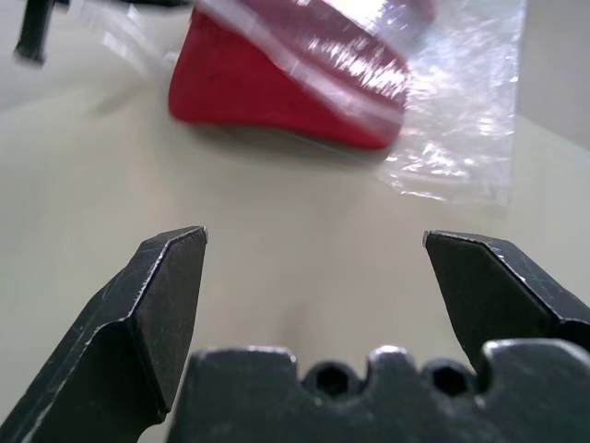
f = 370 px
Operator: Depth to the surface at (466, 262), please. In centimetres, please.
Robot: Its depth is about 8.1 centimetres.
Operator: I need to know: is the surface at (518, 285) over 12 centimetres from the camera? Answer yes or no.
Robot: no
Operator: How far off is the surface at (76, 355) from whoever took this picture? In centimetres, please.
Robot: The camera is 5.3 centimetres from the surface at (76, 355).
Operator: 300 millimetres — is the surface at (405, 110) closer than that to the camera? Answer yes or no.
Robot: yes
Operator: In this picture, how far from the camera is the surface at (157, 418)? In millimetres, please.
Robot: 68 millimetres from the camera.
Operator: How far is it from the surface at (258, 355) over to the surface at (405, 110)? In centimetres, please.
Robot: That's roughly 19.5 centimetres.
